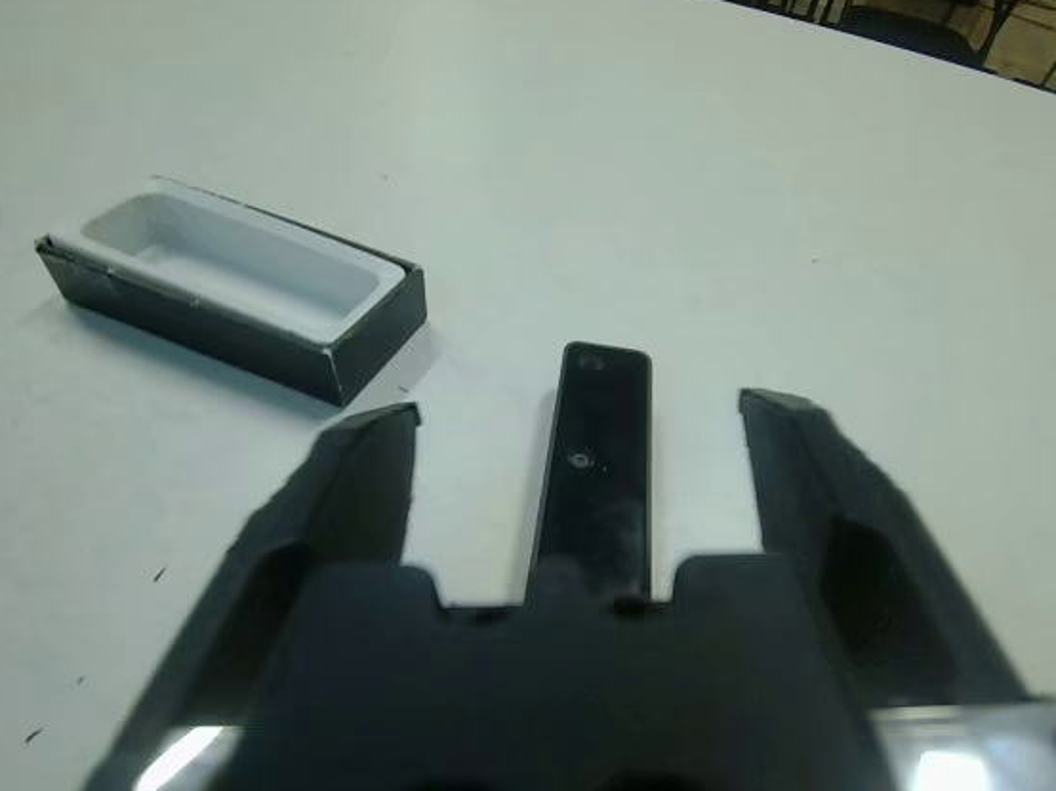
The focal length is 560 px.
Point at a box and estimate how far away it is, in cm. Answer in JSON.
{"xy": [313, 304], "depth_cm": 18.9}
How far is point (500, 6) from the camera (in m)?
0.43
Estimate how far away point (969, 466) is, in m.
0.19
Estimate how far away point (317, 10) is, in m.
0.39
